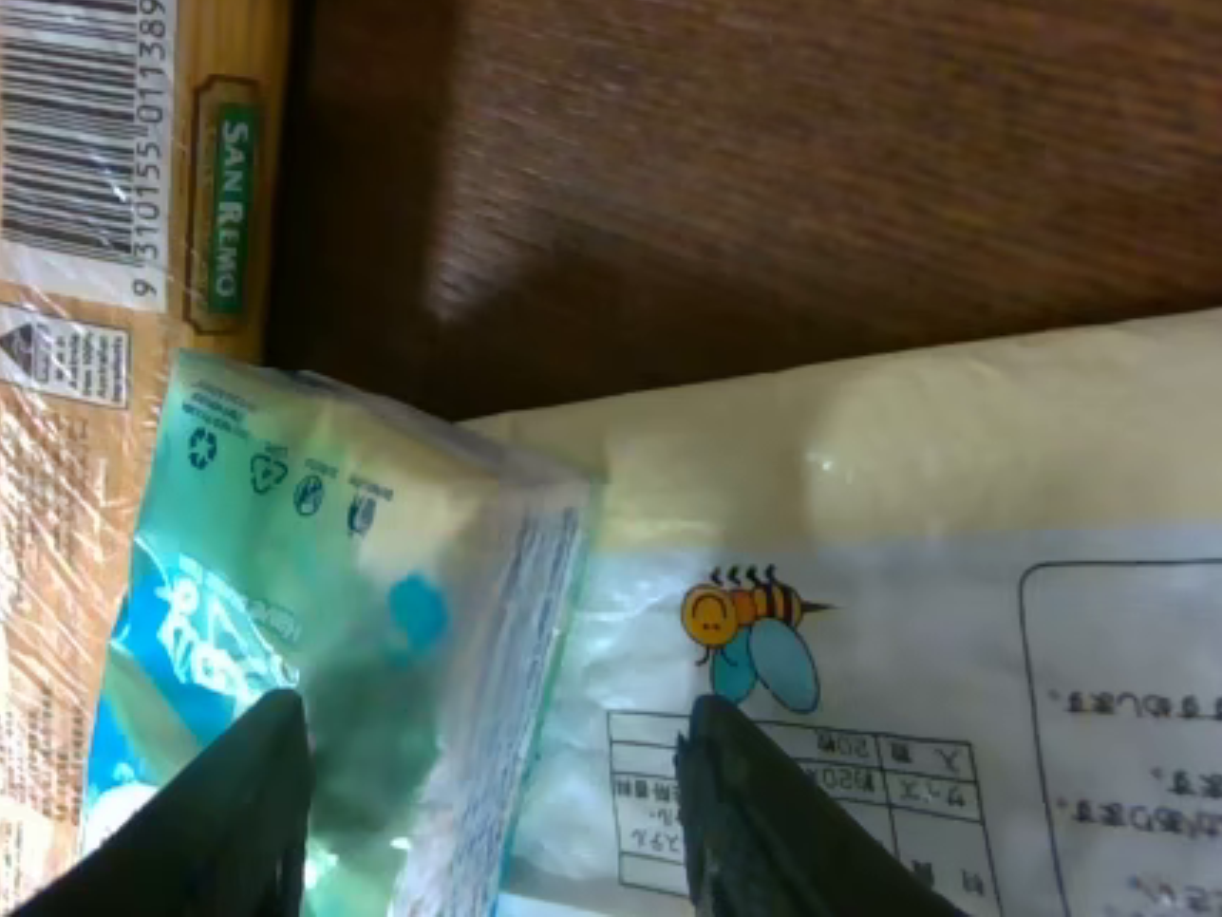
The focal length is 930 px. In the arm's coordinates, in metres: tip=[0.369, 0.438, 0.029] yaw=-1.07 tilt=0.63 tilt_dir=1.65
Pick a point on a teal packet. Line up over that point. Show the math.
Teal packet: pixel (303, 662)
Where the gripper would land: (488, 740)
Offset right in the image ≈ -0.014 m
Offset up in the image ≈ 0.009 m
Image right, in the arm's axes = (cos(yaw), sin(yaw)) = (cos(-1.07), sin(-1.07)) = (0.480, -0.877)
Image up, in the arm's axes = (-sin(yaw), cos(yaw)) = (0.877, 0.480)
Move = offset right × image right + offset up × image up = -0.014 × (0.480, -0.877) + 0.009 × (0.877, 0.480) = (0.001, 0.017) m
New position = tip + move = (0.369, 0.438) + (0.001, 0.017) = (0.370, 0.455) m
Distance to move = √(0.001² + 0.017²) = 0.017 m
Already lined up (within 0.02 m)? 0.017 < 0.02, so yes
